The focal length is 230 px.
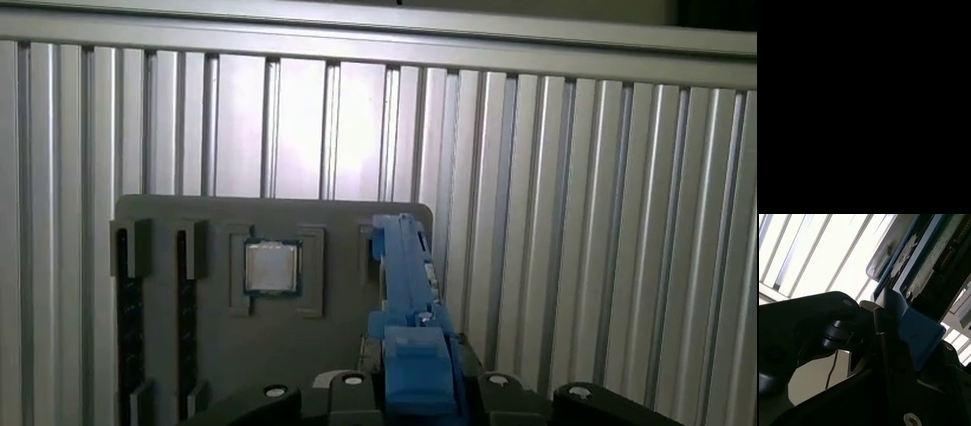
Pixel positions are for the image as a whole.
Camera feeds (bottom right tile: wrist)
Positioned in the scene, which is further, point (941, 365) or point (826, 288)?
point (826, 288)

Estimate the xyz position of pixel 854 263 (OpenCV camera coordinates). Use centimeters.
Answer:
(-1.3, -7.3, 30.6)

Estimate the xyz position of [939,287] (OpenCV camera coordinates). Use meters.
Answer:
(0.040, -0.018, 0.122)

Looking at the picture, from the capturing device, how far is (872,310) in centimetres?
12.1

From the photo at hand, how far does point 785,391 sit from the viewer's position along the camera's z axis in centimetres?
7.5

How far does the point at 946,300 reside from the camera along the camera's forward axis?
0.399 feet

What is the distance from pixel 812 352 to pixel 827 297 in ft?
0.084

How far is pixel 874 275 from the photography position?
0.302 meters

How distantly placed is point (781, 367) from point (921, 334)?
70 millimetres

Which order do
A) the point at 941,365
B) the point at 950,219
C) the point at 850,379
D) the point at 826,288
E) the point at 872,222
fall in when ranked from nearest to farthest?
1. the point at 850,379
2. the point at 941,365
3. the point at 950,219
4. the point at 872,222
5. the point at 826,288

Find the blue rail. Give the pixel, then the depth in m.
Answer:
(913,326), 0.116 m

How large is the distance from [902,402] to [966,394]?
0.096ft

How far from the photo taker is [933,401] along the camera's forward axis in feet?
0.261

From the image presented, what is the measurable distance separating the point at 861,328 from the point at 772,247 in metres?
0.251

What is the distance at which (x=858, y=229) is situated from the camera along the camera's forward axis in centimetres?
28.4

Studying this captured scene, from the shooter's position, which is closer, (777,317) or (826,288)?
(777,317)

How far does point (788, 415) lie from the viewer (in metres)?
0.062

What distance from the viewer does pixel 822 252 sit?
30.5 centimetres
